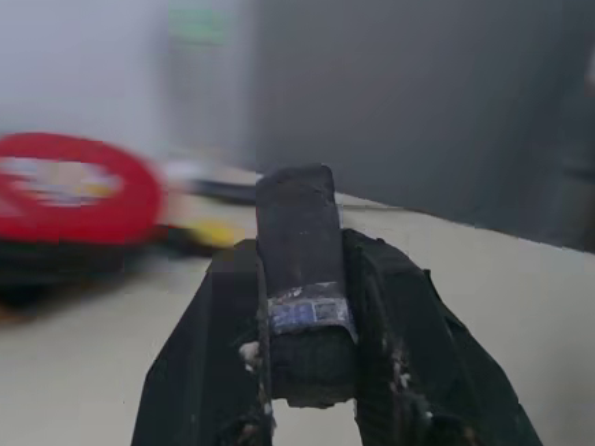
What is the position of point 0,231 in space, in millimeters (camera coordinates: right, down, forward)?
(-232, 7, 404)

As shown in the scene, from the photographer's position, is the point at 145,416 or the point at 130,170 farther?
the point at 130,170

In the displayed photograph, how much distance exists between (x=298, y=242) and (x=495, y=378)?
0.036 metres

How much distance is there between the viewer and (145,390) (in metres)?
0.065

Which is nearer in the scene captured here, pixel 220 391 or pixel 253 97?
pixel 220 391

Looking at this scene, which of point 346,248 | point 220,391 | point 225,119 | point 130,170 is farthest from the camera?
point 225,119

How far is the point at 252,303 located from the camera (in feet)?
0.237

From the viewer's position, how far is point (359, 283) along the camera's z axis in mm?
83

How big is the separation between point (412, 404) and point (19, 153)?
0.545 metres

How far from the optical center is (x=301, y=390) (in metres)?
0.079

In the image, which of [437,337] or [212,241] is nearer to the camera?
[437,337]

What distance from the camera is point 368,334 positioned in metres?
0.077

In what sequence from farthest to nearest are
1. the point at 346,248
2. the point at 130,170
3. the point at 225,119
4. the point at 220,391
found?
the point at 225,119
the point at 130,170
the point at 346,248
the point at 220,391

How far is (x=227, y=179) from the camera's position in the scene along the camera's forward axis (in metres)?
0.801

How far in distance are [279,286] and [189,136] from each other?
0.753m

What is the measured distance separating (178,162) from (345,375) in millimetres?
754

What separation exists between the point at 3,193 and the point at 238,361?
1.481ft

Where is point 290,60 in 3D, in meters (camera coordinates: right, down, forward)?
(-0.012, -0.276, 0.911)

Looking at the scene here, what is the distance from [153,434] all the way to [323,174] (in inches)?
2.33

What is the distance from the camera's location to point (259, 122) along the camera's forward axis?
98.1cm

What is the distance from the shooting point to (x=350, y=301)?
0.273 feet

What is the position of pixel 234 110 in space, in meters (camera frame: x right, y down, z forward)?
(-0.112, -0.201, 0.951)

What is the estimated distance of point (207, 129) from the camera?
80.5cm
